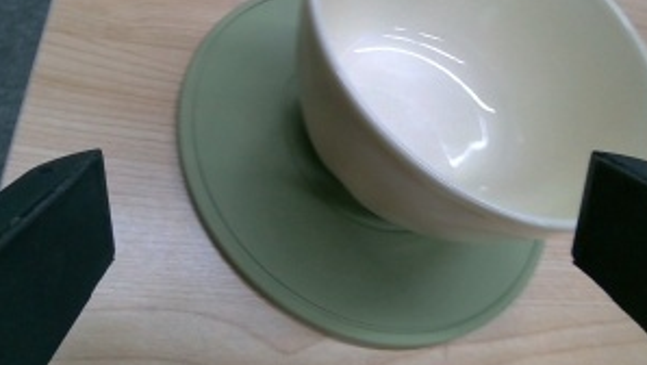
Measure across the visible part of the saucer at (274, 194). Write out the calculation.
True size: about 14.0 cm
Edge pixels: (196, 54), (462, 334)
Apparent size = sqrt((462 - 196)^2 + (334 - 54)^2) = 386 px
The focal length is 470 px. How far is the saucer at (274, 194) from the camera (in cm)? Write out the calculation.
Depth = focal length * true size / apparent size = 470 * 14.0 / 386 = 17.0 cm
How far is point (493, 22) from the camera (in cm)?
18.7
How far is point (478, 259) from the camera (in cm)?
17.7
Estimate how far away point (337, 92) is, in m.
0.121
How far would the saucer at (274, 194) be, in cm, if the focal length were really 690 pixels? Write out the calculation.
Depth = focal length * true size / apparent size = 690 * 14.0 / 386 = 25.0 cm
